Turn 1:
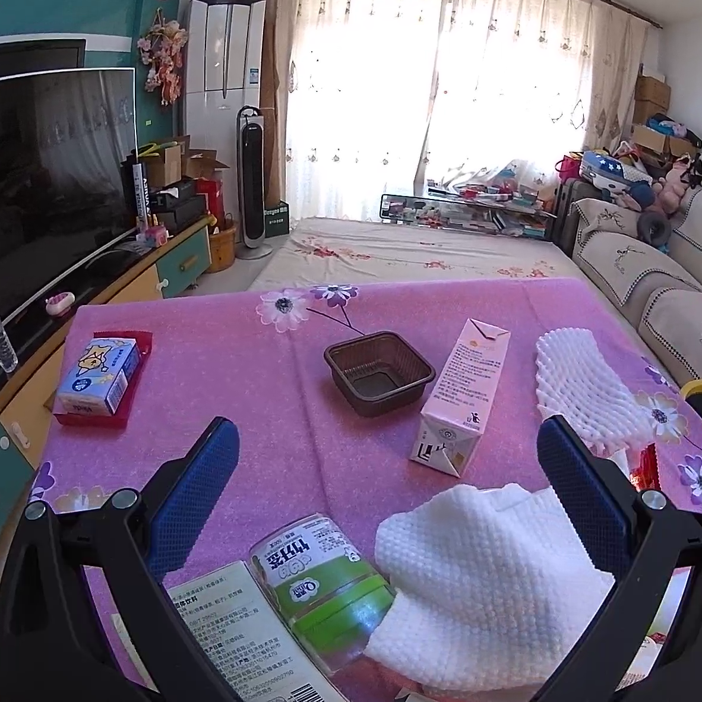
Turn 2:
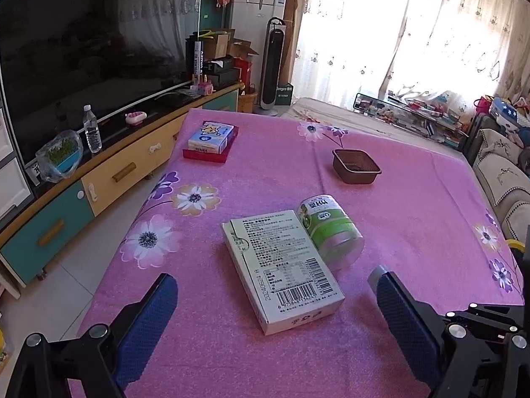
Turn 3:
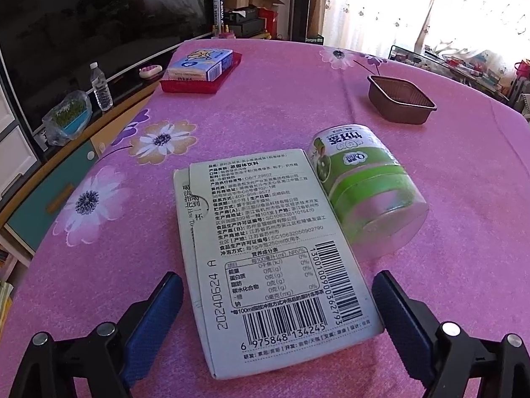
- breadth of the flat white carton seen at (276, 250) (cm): 7.3
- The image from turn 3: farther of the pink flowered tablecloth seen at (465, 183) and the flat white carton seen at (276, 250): pink flowered tablecloth
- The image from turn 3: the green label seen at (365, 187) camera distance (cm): 12.0
